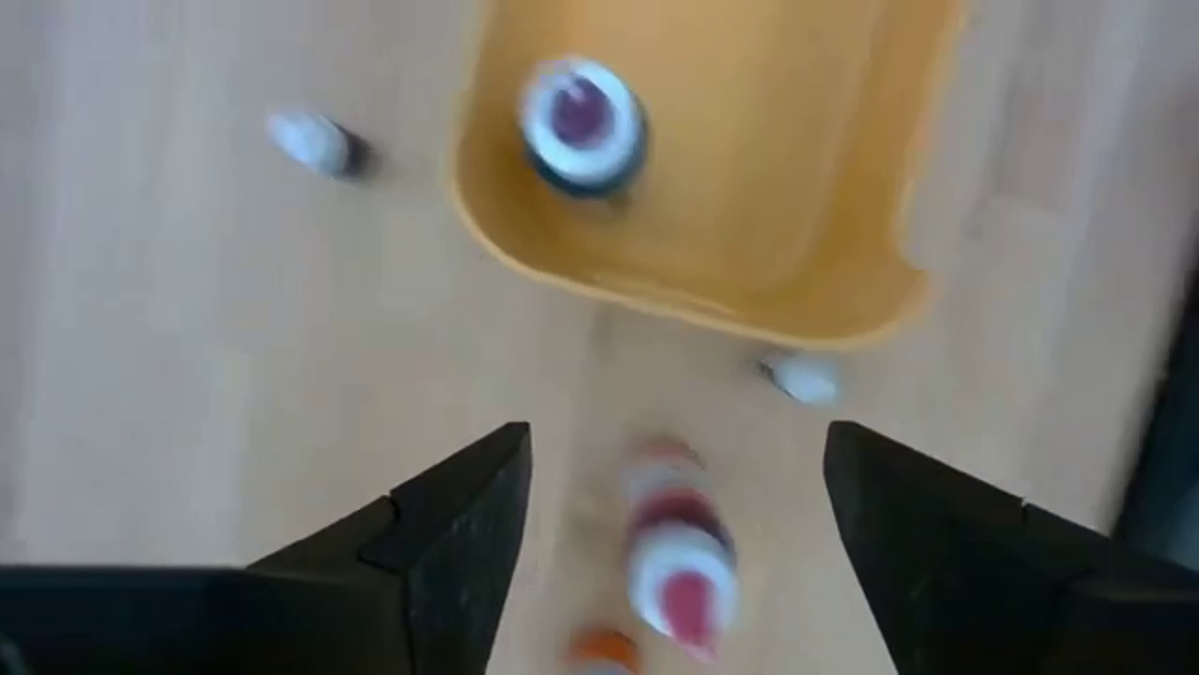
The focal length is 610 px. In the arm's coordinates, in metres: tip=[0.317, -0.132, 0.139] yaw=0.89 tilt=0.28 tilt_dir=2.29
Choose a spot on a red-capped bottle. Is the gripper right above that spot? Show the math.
Red-capped bottle: at (675, 574)
Going straight down, the gripper lands at: (613, 365)
Error right in the image: about 0.011 m
Error up in the image: about -0.048 m
Image right, in the arm's axes = (cos(yaw), sin(yaw)) = (cos(0.89), sin(0.89)) = (0.629, 0.777)
Image up, in the arm's axes = (-sin(yaw), cos(yaw)) = (-0.777, 0.629)
Move = error right * image right + error up * image up = 0.011 * (0.629, 0.777) + (-0.048) * (-0.777, 0.629) = (0.044, -0.022) m
Goal = tip + move = (0.317, -0.132) + (0.044, -0.022) = (0.361, -0.154) m
Distance to move = sqrt(0.044^2 + (-0.022)^2) = 0.049 m
Lined up (within 0.02 m)? 0.049 >= 0.02, so no
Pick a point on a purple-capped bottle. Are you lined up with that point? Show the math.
Purple-capped bottle: at (581, 122)
Going straight down, the gripper lands at: (613, 365)
Error right in the image: about -0.013 m
Error up in the image: about 0.070 m
Image right, in the arm's axes = (cos(yaw), sin(yaw)) = (cos(0.89), sin(0.89)) = (0.629, 0.777)
Image up, in the arm's axes = (-sin(yaw), cos(yaw)) = (-0.777, 0.629)
Move = error right * image right + error up * image up = -0.013 * (0.629, 0.777) + 0.070 * (-0.777, 0.629) = (-0.063, 0.034) m
Goal = tip + move = (0.317, -0.132) + (-0.063, 0.034) = (0.254, -0.098) m
Distance to move = sqrt((-0.063)^2 + 0.034^2) = 0.072 m
Lined up (within 0.02 m)? 0.072 >= 0.02, so no
